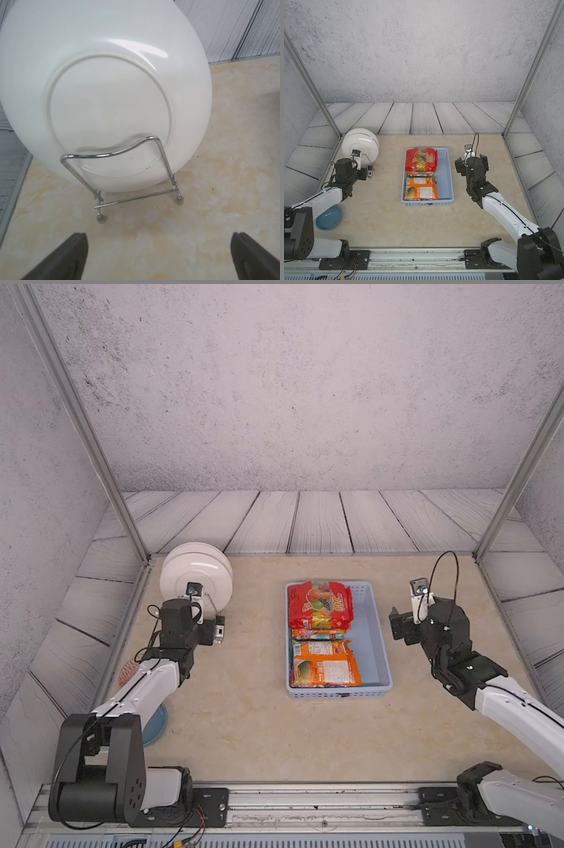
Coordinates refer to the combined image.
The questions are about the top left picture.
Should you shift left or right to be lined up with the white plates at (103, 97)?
Looks like left.
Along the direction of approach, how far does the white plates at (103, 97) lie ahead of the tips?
Around 6.7 cm forward.
